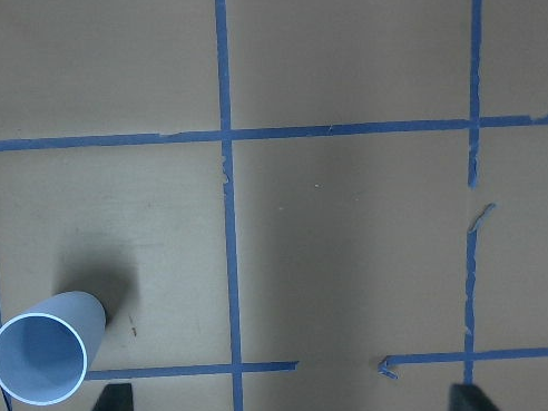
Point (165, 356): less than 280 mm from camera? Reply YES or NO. NO
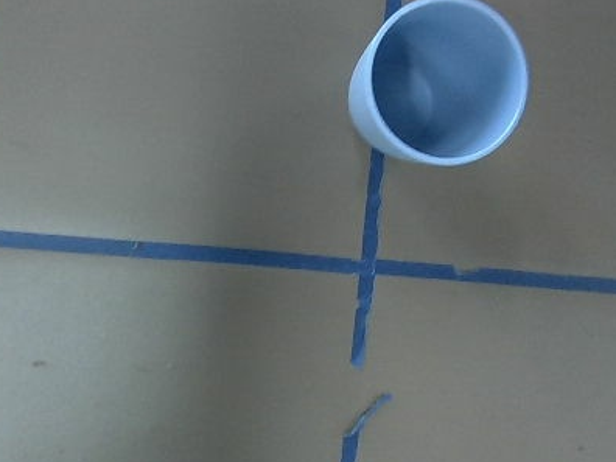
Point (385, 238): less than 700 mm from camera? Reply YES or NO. YES
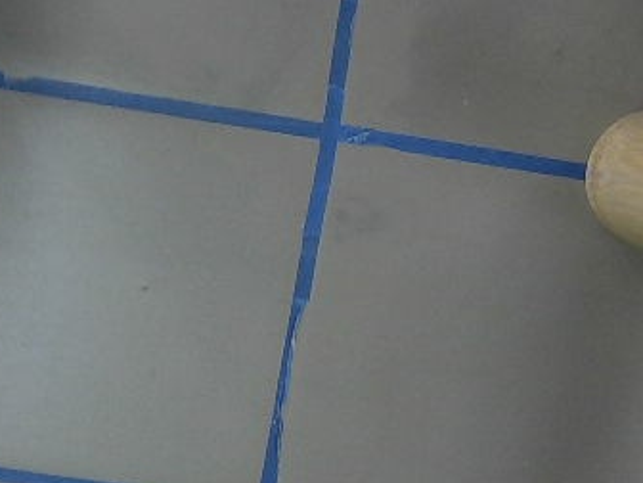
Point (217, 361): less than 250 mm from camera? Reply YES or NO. NO
